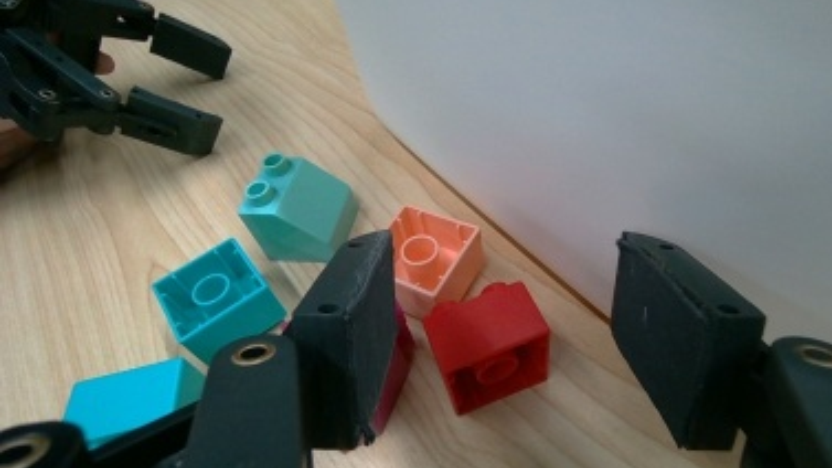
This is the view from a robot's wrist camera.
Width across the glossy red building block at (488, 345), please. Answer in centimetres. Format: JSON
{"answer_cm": 3.2}
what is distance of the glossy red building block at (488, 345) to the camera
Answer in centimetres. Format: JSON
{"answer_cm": 12.9}
